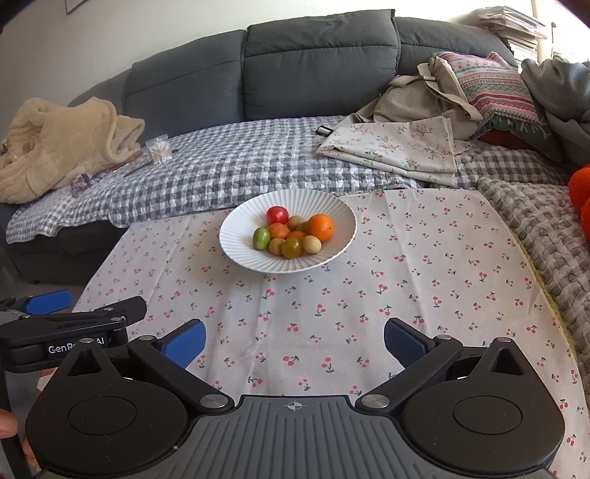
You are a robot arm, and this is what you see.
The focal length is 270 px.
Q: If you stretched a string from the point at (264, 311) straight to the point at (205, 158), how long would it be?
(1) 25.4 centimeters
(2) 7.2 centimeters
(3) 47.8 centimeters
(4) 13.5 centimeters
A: 3
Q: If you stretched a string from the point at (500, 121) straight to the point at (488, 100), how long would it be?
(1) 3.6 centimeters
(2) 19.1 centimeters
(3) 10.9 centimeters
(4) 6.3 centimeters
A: 4
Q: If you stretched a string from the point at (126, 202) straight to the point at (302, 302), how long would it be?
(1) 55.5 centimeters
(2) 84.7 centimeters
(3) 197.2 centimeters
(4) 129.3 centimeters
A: 1
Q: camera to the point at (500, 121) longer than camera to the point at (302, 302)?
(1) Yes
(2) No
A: 1
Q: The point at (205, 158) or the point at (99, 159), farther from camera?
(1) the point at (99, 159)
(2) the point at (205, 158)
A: 1
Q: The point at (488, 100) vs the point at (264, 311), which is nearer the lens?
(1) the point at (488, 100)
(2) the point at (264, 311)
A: 2
